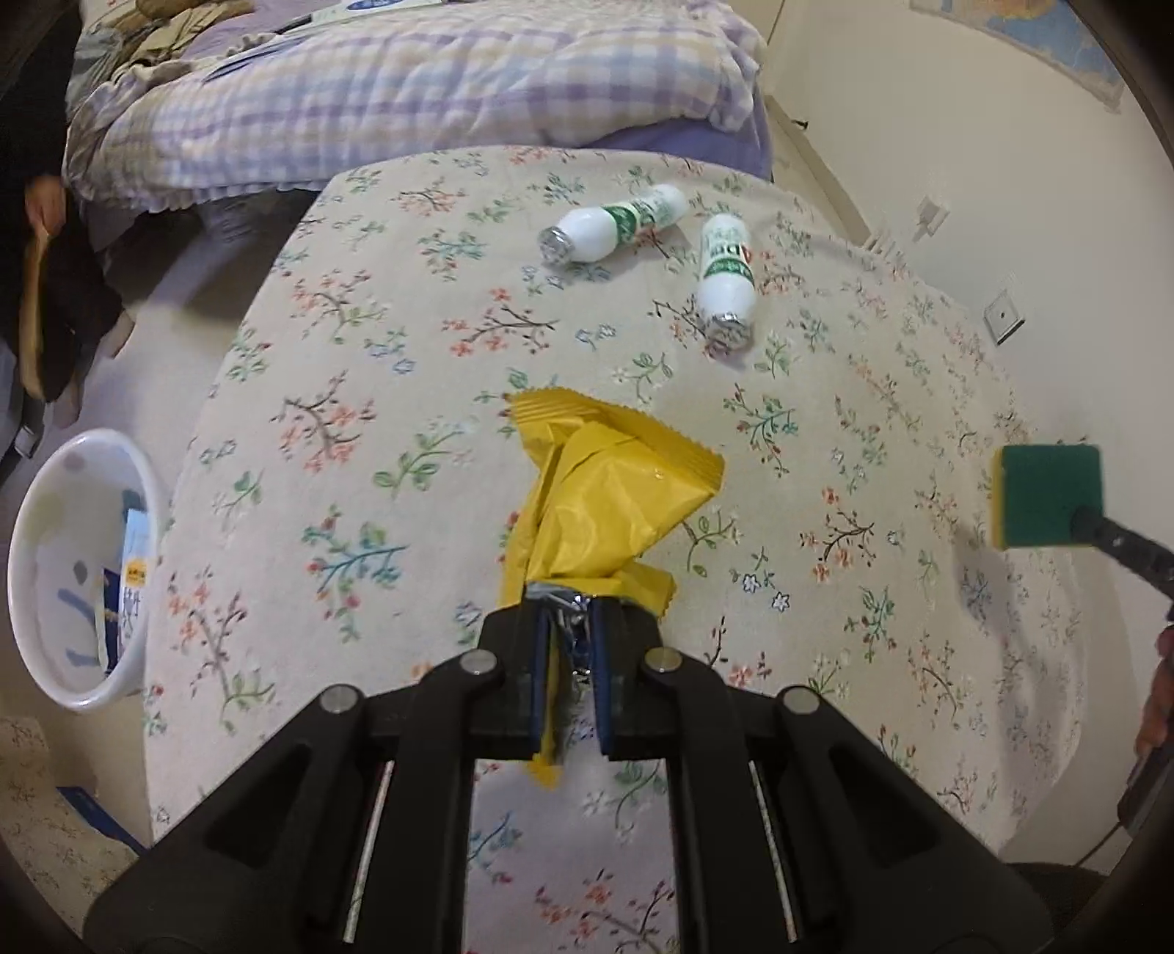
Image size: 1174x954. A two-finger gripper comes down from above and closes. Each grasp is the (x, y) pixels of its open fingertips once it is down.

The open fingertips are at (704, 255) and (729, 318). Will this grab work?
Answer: No

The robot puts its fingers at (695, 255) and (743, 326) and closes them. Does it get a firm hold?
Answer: No

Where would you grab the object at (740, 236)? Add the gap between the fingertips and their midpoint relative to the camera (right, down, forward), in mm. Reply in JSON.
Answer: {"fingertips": [[671, 267], [759, 303]], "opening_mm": 63, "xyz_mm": [95, -115, 267]}

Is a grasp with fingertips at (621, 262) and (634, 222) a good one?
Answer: No

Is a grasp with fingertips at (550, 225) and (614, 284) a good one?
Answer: Yes

